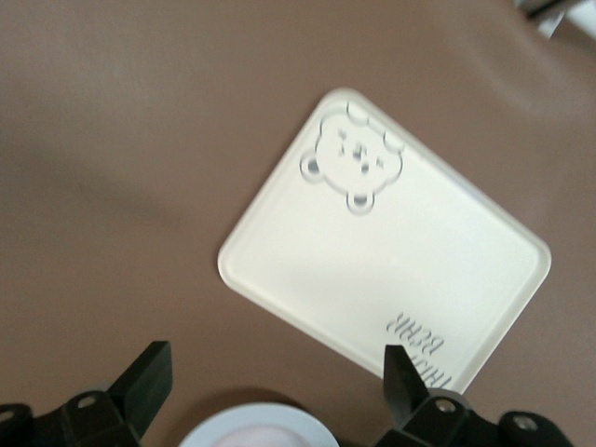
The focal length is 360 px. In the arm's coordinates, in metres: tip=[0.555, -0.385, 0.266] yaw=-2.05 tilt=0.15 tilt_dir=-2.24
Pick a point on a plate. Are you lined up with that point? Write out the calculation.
Plate: pixel (251, 424)
Spot straight below the gripper: (258, 255)
Gap right in the picture: about -0.016 m
Gap up in the picture: about -0.210 m
Picture right, in the arm's axes = (cos(yaw), sin(yaw)) = (cos(-2.05), sin(-2.05)) = (-0.461, -0.887)
Picture up, in the arm's axes = (-sin(yaw), cos(yaw)) = (0.887, -0.461)
Move = gap right * picture right + gap up * picture up = -0.016 * (-0.461, -0.887) + (-0.210) * (0.887, -0.461) = (-0.179, 0.111) m
New position = tip + move = (0.555, -0.385) + (-0.179, 0.111) = (0.376, -0.274) m
Length of the move = sqrt((-0.179)^2 + 0.111^2) = 0.211 m
Lined up (within 0.02 m)? 0.211 >= 0.02, so no
